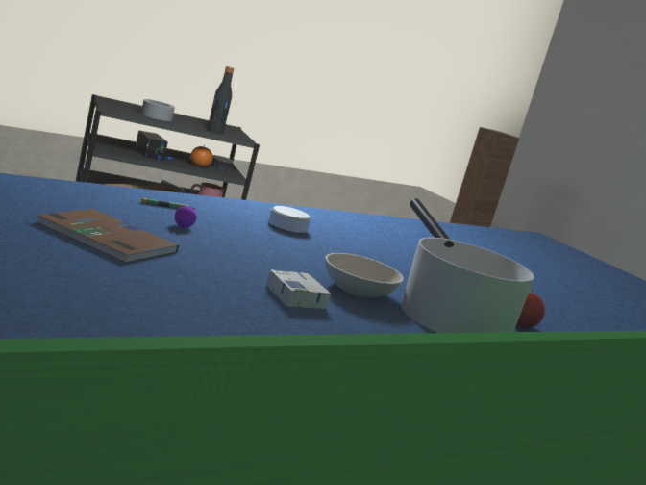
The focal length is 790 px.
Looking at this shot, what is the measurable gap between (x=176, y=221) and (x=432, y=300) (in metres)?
0.494

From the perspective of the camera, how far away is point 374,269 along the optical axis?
1.411 m

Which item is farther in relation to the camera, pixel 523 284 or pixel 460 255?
pixel 460 255

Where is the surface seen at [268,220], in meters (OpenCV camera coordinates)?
(-0.113, -0.045, 1.644)

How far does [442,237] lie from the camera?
1.415m

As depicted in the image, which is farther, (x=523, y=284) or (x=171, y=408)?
(x=523, y=284)

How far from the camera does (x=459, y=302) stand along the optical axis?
4.063 ft

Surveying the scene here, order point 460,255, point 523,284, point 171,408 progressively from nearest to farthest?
point 171,408 → point 523,284 → point 460,255

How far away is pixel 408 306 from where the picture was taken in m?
1.307

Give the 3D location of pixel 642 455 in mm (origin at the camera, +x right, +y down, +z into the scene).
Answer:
(434, 289, 1059)

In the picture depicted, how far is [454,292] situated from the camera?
123.8 cm

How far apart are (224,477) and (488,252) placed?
2.830 ft

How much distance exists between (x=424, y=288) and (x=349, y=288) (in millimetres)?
125

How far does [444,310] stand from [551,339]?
16.12 inches

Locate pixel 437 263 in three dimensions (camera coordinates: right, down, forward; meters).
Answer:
(0.183, 0.033, 1.251)

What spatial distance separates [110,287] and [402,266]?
68.9 centimetres

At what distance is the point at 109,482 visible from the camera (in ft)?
1.927

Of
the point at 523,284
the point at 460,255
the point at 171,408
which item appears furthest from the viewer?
the point at 460,255

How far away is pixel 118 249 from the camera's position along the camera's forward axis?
3.940ft

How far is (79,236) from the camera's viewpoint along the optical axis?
1.228m

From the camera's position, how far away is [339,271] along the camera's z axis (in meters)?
1.299

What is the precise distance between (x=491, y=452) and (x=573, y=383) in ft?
0.428
